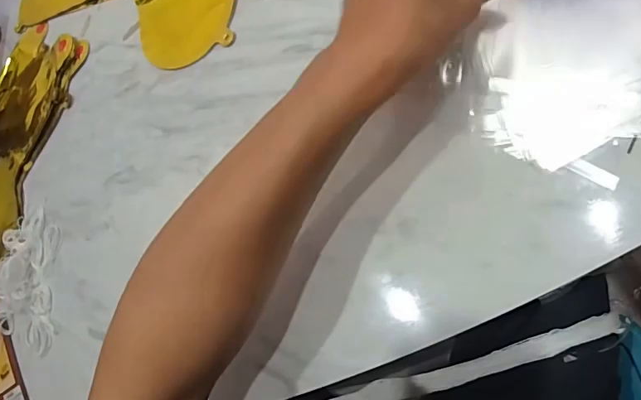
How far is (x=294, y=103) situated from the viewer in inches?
10.39

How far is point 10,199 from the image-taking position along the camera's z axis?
20.49 inches

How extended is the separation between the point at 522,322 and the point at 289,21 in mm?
370

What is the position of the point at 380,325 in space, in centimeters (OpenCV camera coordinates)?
(3.8, 8.6, 33.8)

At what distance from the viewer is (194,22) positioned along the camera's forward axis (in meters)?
0.444

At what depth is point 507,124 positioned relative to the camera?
1.053 feet

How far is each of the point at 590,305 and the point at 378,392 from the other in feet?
0.763

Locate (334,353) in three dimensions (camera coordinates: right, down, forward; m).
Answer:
(0.006, 0.108, 0.349)

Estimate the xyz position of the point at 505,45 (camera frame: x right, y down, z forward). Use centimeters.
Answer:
(12.8, -10.9, 33.0)

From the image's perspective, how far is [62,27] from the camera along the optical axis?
0.548 metres

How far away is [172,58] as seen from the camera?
0.451m

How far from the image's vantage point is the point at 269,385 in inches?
14.40

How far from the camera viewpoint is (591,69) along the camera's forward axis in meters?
0.306

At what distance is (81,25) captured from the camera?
531 millimetres
